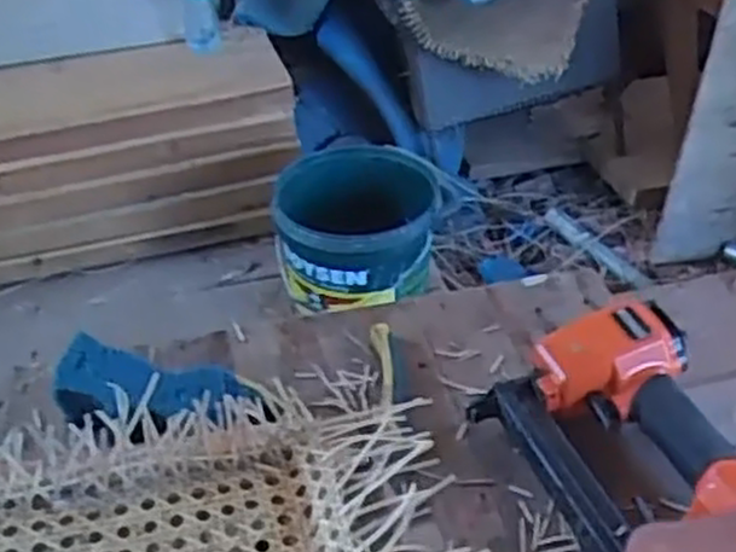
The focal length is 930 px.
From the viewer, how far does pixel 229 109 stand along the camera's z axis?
1.75 m

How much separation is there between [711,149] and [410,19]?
2.594ft

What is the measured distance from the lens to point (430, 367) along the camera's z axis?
738mm

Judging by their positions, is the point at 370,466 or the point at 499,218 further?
the point at 499,218

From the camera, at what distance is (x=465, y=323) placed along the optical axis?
0.78m

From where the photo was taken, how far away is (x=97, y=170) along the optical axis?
68.31 inches

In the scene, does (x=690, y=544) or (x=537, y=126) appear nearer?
(x=690, y=544)

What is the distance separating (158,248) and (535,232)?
907 millimetres

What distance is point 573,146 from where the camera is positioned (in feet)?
8.32

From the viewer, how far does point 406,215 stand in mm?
1607

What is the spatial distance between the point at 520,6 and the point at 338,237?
0.82 m

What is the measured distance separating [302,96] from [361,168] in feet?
1.91

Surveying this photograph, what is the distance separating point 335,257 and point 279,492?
3.507ft

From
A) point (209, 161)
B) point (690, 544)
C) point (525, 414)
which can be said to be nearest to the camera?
point (690, 544)

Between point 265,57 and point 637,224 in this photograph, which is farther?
point 637,224

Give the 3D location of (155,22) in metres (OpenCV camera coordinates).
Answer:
(-0.425, -0.507, 1.859)

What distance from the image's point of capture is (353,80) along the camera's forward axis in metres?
2.10

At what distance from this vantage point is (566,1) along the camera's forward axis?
6.876ft

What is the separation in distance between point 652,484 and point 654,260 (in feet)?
5.34

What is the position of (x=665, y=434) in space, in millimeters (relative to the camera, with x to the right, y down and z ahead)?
(210, 112, 655)

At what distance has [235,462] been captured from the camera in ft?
1.72

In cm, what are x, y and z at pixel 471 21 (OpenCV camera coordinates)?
(21.4, -52.4, 190.3)

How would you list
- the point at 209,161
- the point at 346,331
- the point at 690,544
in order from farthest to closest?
the point at 209,161, the point at 346,331, the point at 690,544
